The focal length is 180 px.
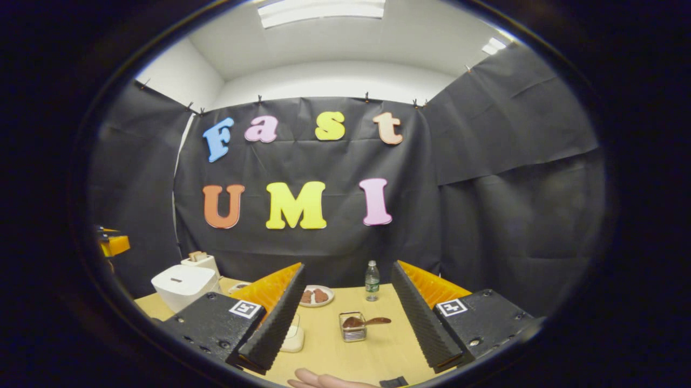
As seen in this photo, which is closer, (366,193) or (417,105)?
(366,193)

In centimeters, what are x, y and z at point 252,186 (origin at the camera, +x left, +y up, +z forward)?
(56.5, 7.4, 92.7)

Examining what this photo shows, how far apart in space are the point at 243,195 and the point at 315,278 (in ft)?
2.31

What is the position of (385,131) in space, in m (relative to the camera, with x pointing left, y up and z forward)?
(-0.262, 0.507, 1.066)

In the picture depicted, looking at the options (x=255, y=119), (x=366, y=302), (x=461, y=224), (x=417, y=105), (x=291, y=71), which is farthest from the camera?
(x=291, y=71)

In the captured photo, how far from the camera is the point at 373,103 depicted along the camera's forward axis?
3.682 ft

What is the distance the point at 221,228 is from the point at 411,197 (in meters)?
1.19

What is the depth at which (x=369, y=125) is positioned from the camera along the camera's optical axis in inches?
42.22

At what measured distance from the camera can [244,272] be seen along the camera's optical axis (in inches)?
32.91

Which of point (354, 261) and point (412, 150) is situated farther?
point (412, 150)

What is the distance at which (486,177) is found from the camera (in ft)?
2.08

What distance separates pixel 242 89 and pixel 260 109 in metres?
0.67

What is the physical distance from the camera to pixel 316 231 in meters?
0.93

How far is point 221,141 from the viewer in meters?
0.88

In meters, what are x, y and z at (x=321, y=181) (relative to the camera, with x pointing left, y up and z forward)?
(0.146, 0.107, 0.991)

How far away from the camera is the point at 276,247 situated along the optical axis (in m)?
0.90

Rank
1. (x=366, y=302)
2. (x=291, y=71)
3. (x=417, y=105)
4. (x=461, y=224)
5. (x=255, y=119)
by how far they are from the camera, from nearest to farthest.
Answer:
(x=366, y=302) < (x=461, y=224) < (x=255, y=119) < (x=417, y=105) < (x=291, y=71)

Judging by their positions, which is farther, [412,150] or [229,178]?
[412,150]

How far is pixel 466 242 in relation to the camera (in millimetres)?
742

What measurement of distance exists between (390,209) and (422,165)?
40.4 cm

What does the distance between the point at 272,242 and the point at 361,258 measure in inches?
20.44

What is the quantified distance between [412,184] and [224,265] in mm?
1322

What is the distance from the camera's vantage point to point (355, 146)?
103.7 centimetres
